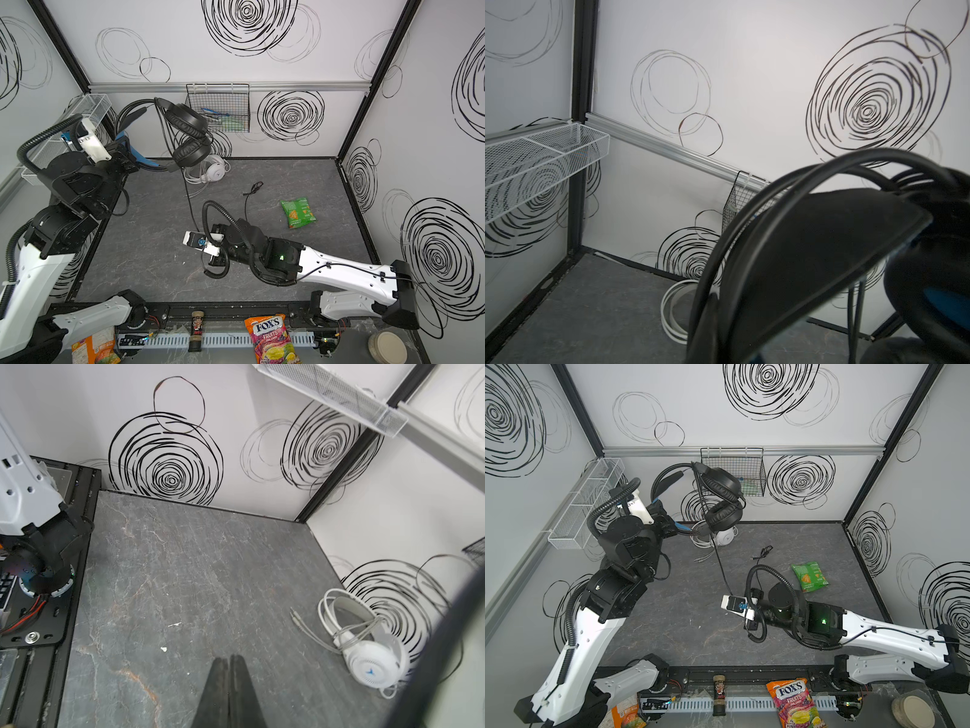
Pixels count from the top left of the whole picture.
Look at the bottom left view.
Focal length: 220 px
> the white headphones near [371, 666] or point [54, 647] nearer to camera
point [54, 647]
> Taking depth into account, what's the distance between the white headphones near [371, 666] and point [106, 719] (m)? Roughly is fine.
0.49 meters
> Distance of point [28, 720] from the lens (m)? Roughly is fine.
0.25 meters
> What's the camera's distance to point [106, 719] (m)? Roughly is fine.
0.28 meters
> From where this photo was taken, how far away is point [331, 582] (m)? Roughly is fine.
0.71 meters
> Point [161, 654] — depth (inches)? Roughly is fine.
14 inches
